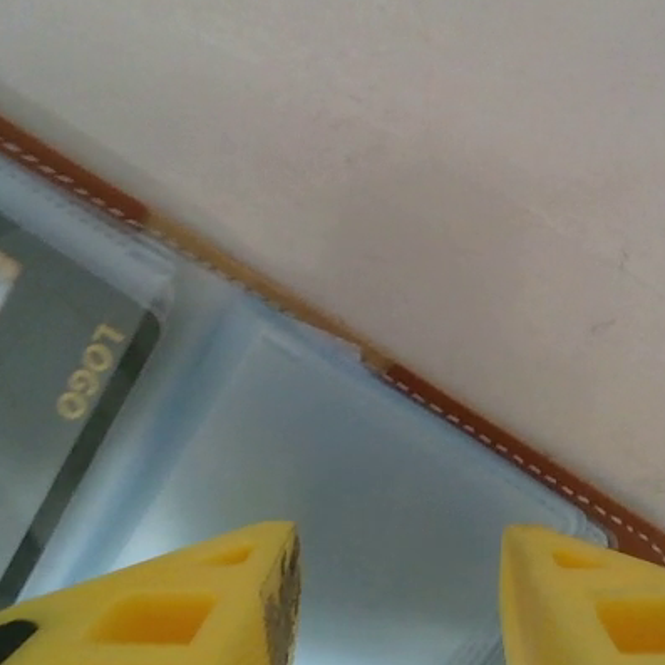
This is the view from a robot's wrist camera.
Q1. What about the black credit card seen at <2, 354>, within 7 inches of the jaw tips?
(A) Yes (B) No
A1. (A)

